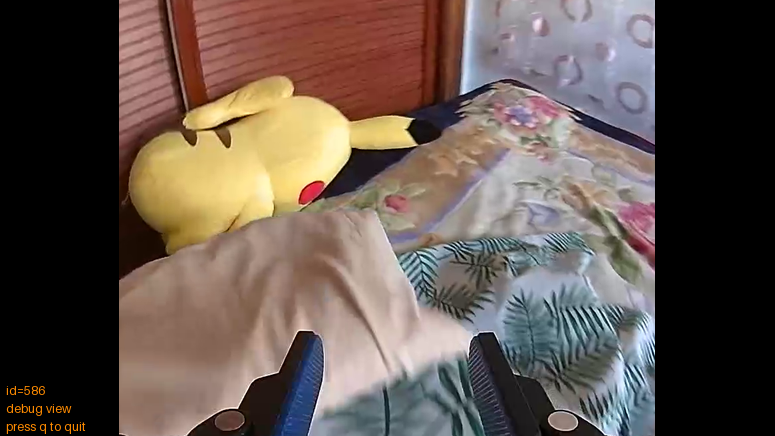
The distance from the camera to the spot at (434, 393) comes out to 0.247 metres.
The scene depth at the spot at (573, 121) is 1.119 metres.
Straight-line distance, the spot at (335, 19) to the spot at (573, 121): 0.743 metres.
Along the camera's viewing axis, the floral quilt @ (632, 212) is 0.818 metres out.
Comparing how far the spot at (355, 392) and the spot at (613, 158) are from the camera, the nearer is the spot at (355, 392).
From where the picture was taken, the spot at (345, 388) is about 0.239 metres away.
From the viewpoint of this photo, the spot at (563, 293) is 0.548 metres away.
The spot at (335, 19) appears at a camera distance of 0.821 metres.
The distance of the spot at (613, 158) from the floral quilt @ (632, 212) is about 0.248 metres.
